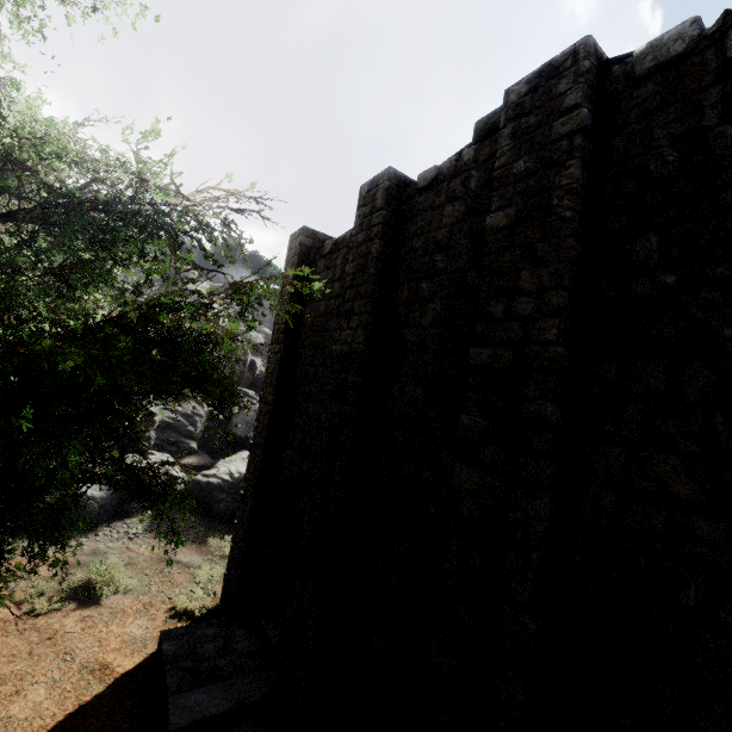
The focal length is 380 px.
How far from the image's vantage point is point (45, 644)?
31.7 ft

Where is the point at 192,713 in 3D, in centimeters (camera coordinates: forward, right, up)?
(796, -359, -716)

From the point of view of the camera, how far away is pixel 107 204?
12.3 feet

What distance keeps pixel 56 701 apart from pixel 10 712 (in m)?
0.74

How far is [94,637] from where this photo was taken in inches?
402

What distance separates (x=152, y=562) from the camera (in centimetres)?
1409

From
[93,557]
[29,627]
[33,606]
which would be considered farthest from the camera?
[93,557]

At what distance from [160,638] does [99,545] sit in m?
6.33

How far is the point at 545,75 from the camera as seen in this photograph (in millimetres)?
5193

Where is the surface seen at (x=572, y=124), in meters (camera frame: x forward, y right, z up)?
(4.68, 2.56, 3.00)

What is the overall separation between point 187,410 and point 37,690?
15.3m

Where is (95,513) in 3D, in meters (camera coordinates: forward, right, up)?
(15.51, -10.87, -5.90)

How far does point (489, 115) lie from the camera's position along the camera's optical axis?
6482 millimetres

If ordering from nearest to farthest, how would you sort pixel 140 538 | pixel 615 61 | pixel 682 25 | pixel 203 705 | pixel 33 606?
pixel 682 25, pixel 615 61, pixel 203 705, pixel 33 606, pixel 140 538

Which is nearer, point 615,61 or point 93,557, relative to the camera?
point 615,61

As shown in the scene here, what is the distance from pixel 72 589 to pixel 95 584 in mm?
572

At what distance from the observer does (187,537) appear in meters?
16.1

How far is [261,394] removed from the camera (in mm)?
13002

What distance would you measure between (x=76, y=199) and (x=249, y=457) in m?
10.4

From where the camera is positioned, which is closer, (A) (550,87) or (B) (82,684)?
(A) (550,87)

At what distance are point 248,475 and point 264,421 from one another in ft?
6.27

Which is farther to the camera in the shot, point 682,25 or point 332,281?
point 332,281

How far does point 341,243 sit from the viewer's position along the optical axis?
10.7 meters
